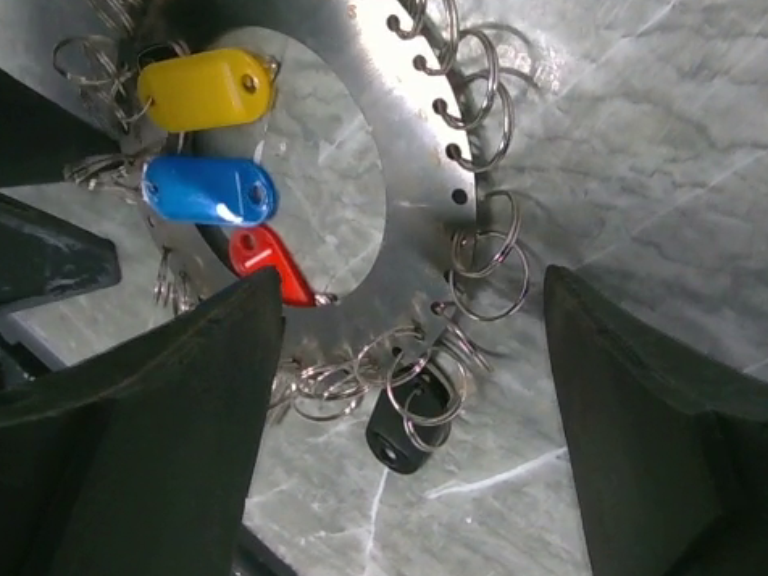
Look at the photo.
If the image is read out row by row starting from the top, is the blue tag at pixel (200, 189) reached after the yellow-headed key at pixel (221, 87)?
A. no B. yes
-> B. yes
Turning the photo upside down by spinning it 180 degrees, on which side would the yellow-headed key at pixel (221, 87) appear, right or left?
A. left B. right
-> B. right
